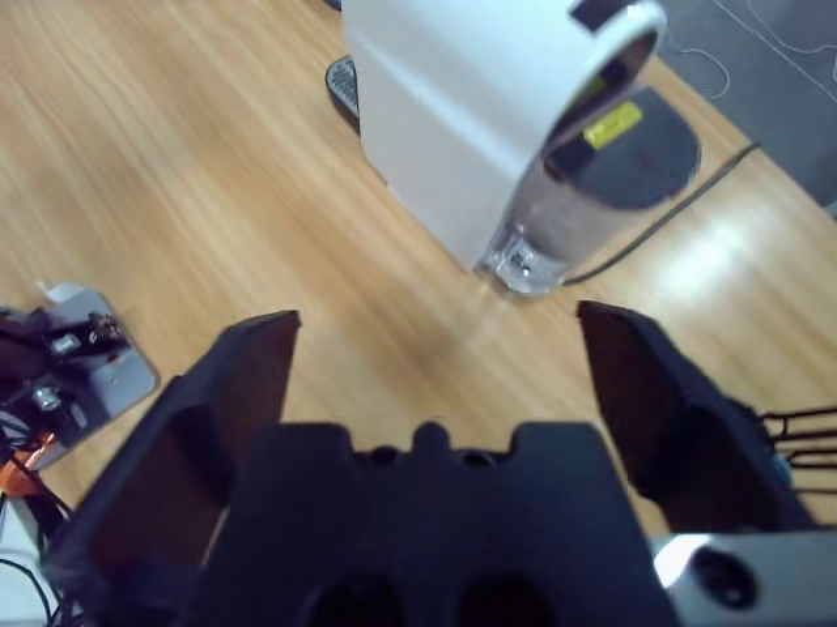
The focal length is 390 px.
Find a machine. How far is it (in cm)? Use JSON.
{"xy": [476, 118], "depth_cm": 24.3}
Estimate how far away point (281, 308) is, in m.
0.348
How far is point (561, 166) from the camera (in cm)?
22.1
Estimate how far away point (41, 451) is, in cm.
27.8
